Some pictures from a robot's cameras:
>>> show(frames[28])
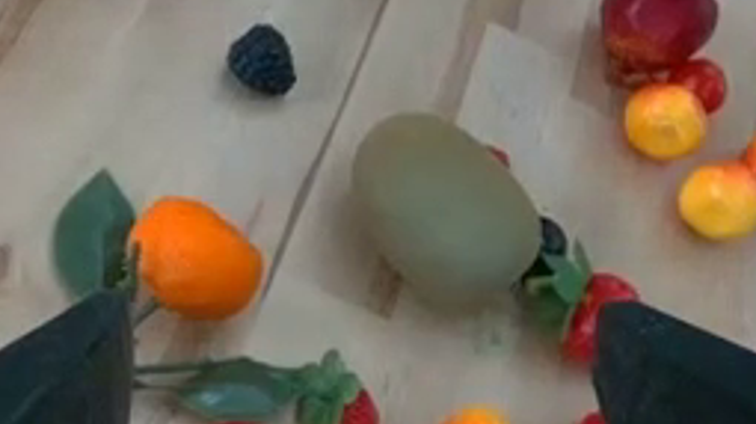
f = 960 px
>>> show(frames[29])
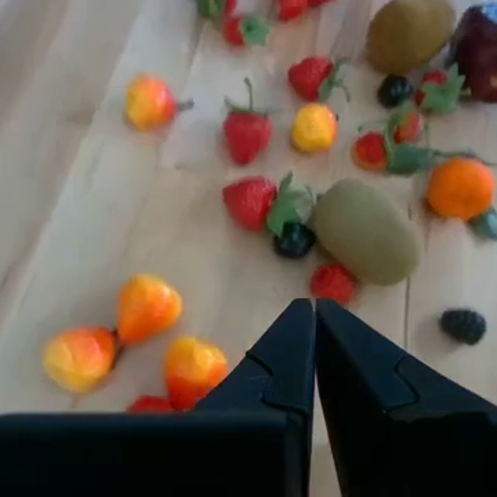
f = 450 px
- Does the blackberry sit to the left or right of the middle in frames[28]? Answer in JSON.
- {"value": "left"}
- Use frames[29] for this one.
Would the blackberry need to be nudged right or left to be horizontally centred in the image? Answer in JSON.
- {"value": "left"}
